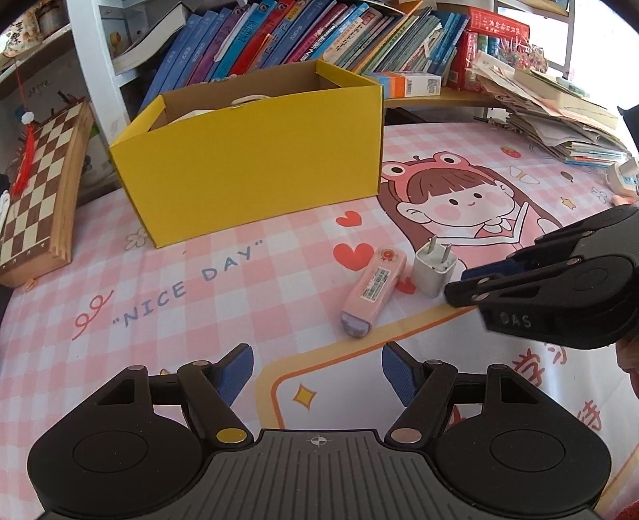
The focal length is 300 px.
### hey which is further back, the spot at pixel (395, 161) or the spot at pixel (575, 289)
The spot at pixel (395, 161), it's more distant.

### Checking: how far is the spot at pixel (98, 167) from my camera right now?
Roughly 39.3 cm from the viewpoint.

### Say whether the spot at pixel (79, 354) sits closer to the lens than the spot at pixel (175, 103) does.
Yes

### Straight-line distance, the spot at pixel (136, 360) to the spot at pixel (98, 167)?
41.3 cm or so.

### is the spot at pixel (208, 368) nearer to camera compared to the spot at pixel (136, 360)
Yes

